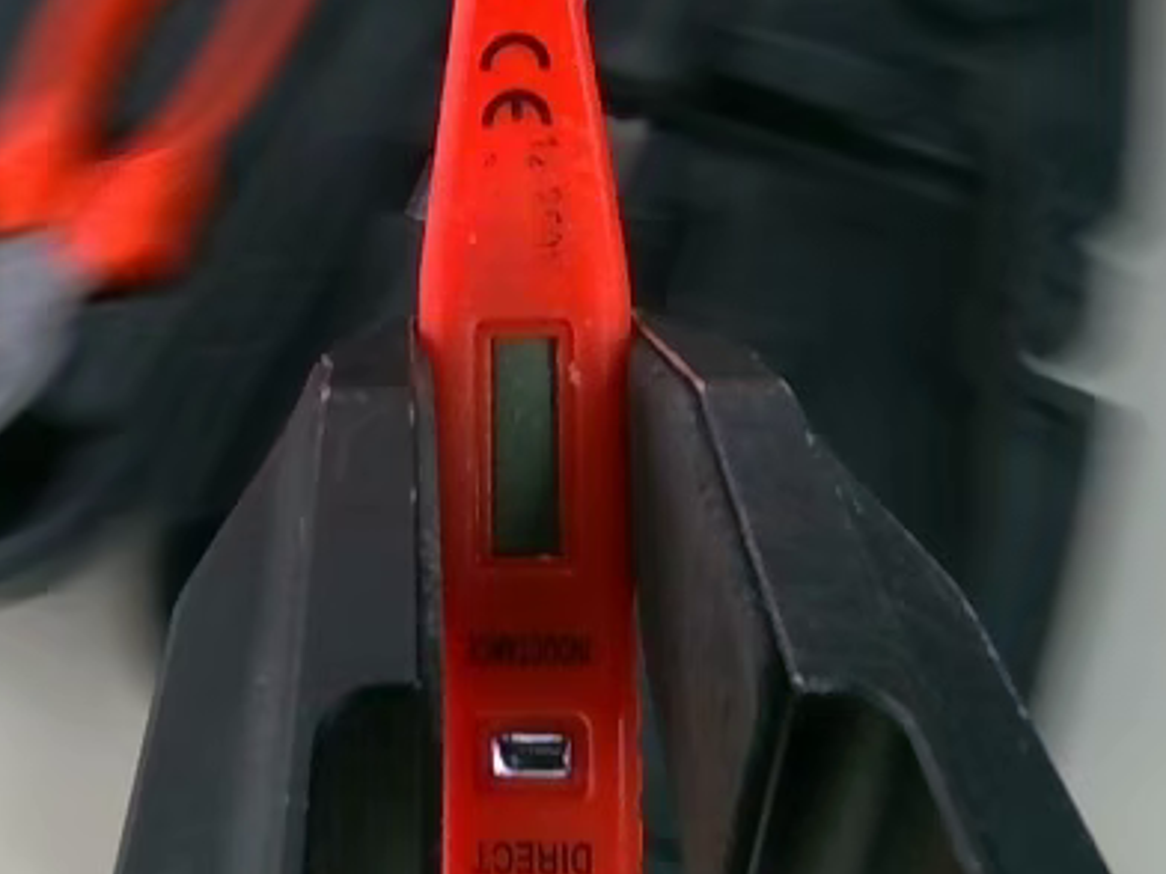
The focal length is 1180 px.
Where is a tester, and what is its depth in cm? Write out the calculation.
Position in the image: (486, 170)
Edge pixels: (418, 279), (626, 274)
Span in the image = √((626 - 418)² + (279 - 274)²) = 208 px
Real span ≈ 1.6 cm
Distance = focal length · real span / span in the image = 1180 · 1.6 / 208 = 9.1 cm
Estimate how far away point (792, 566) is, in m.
0.064
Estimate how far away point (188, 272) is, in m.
0.207
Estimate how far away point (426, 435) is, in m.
0.078
